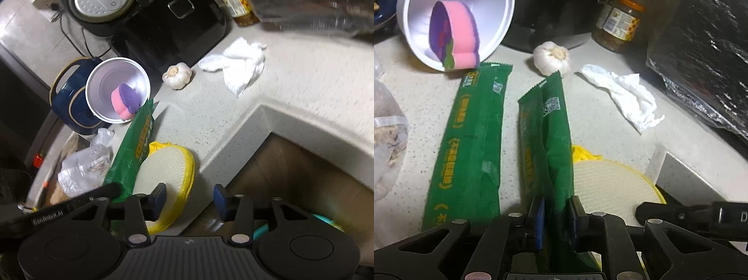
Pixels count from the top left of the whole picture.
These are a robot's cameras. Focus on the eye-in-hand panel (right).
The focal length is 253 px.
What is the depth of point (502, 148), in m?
0.219
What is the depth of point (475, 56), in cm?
25.0
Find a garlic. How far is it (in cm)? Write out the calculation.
Position in the image: (553, 58)
Edges: (533, 61), (569, 57)
Size in the image = sqrt((569 - 533)^2 + (61 - 57)^2) = 36 px
True size ≈ 4.8 cm
Depth = focal length * true size / size in the image = 253 * 4.8 / 36 = 33.7 cm
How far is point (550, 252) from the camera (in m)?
0.133
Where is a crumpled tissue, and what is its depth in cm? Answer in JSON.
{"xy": [625, 94], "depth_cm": 35.6}
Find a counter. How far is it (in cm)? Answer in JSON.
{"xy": [621, 135], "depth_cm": 29.0}
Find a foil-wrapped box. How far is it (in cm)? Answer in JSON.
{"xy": [735, 66], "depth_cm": 33.5}
